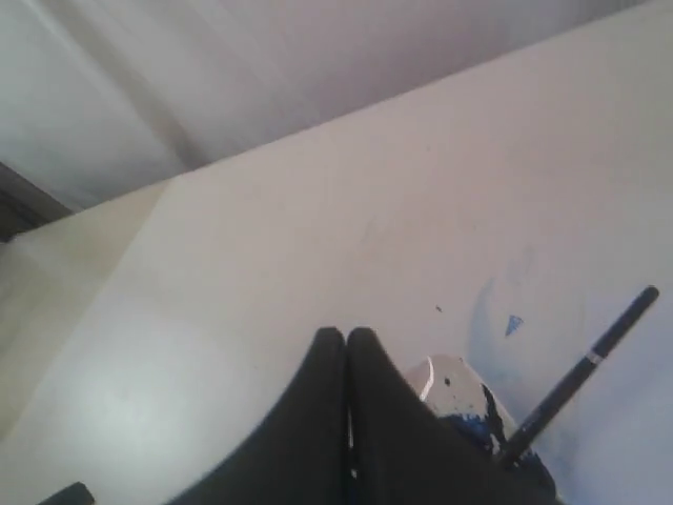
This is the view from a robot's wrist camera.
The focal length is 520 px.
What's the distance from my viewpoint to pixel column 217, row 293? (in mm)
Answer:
618
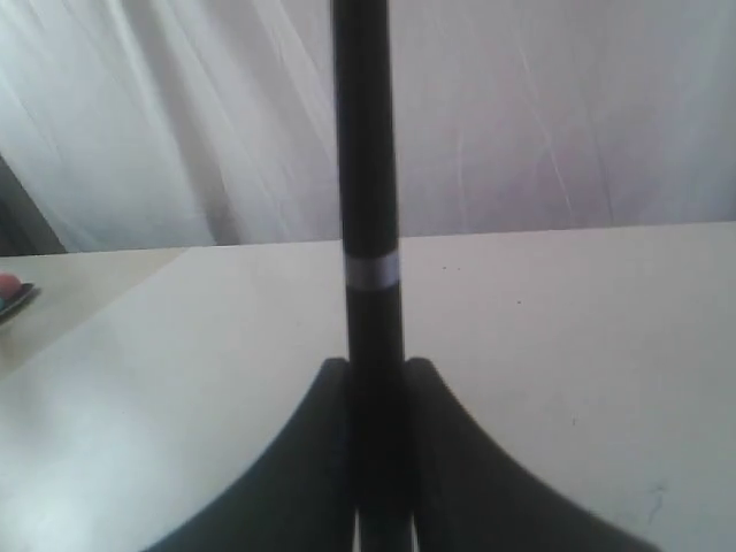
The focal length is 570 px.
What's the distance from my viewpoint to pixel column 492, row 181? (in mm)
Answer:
784
